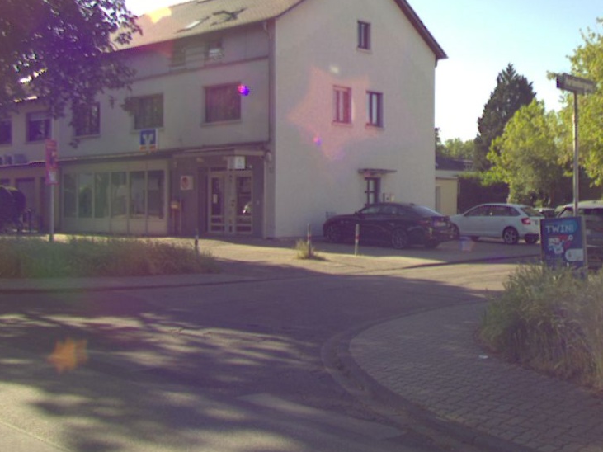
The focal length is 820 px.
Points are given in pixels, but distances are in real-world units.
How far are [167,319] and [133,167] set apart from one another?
75.1 ft

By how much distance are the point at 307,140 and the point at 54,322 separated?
18697mm

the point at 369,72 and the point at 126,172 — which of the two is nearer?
the point at 369,72

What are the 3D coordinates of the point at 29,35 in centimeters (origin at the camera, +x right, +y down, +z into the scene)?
(-572, -395, 1803)

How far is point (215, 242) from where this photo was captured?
27.8 metres

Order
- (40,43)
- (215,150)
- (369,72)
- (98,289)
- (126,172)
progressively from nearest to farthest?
(98,289), (40,43), (215,150), (369,72), (126,172)

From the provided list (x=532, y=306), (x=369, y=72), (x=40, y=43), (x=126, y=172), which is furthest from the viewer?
(x=126, y=172)

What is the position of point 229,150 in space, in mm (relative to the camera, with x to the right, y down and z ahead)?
(-2292, -2419, 27319)

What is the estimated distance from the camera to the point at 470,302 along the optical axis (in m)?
12.7

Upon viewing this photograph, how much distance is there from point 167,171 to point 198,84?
344 cm

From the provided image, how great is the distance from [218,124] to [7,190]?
12.9m

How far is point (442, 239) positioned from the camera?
25.8 metres

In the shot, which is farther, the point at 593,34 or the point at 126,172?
the point at 593,34

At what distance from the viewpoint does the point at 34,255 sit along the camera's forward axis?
56.8 ft

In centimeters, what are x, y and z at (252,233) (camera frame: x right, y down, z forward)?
(-162, 26, 2850)

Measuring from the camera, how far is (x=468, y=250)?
26.9m

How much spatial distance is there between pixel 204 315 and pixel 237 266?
27.4 feet

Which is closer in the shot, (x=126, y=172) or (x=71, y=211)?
(x=126, y=172)

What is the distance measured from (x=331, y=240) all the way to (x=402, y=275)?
10.7 m

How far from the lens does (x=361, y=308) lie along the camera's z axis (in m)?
11.9

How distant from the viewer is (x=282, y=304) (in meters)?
12.4

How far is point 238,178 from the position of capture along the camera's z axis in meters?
29.8

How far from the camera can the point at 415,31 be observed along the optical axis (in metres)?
33.1
